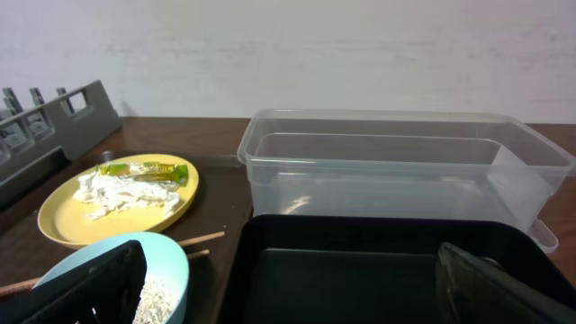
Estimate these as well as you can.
Estimate the left/right move needed to align the gripper with the round yellow plate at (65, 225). Report lengths in metres.
Left 0.264 m.
Along the gripper's pointing direction, how far is the fingertip plane from the round yellow plate, in metres?
0.208 m.
how about the black tray at (327, 269), up or down from the gripper's centerline in the gripper cam?
Down.
